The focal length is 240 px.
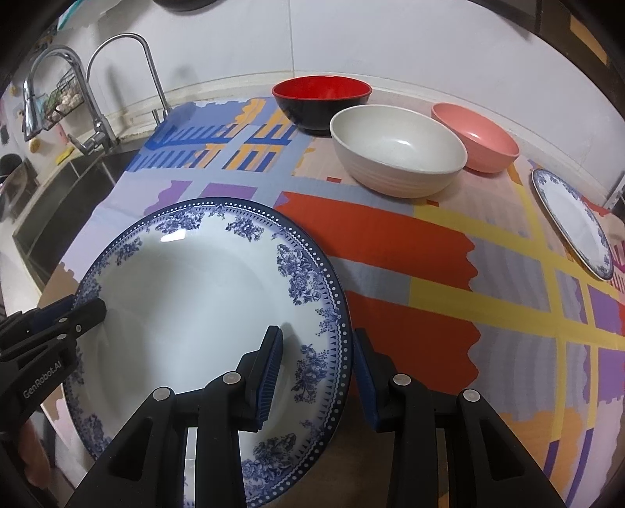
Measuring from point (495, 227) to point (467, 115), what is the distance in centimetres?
18.9

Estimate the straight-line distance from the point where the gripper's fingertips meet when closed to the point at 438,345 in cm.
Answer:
8.1

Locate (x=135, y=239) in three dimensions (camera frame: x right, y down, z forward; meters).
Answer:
(-0.146, -0.024, 0.154)

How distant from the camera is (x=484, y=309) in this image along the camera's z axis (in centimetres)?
14.9

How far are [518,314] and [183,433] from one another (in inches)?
9.03

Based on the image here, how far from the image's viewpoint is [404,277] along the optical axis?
0.166 metres

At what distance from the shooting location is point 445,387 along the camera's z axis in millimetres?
123

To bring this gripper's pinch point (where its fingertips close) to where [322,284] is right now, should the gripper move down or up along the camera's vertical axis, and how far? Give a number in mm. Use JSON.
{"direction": "up", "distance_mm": 28}

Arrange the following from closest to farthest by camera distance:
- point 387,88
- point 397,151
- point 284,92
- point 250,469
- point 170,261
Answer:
point 250,469, point 170,261, point 397,151, point 284,92, point 387,88

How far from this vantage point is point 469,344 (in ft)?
0.448

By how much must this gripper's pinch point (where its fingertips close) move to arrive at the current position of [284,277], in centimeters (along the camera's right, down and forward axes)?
(-1.9, -3.2, 1.1)

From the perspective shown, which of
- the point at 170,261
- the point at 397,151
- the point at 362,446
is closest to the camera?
the point at 362,446

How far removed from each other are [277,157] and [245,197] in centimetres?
7.1

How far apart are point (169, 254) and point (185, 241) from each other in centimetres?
1.6

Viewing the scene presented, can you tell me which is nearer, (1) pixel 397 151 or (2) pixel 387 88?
(1) pixel 397 151

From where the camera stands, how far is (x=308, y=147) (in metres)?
0.256

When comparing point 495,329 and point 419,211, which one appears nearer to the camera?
point 495,329

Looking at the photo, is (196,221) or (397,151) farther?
(397,151)

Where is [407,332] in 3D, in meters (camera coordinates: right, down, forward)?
(0.059, 0.041, 0.144)

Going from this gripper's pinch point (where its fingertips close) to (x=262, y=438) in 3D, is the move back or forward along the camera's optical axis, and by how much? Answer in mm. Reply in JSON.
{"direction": "back", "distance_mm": 38}

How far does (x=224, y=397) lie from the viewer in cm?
6.4

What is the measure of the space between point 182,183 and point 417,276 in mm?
261

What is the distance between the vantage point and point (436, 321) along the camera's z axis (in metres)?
0.147

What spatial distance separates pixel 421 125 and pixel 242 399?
279 mm

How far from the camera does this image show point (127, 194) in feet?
0.789

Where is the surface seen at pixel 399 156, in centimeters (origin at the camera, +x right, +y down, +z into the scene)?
(9.0, -12.1, 22.9)

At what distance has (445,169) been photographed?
0.193 m
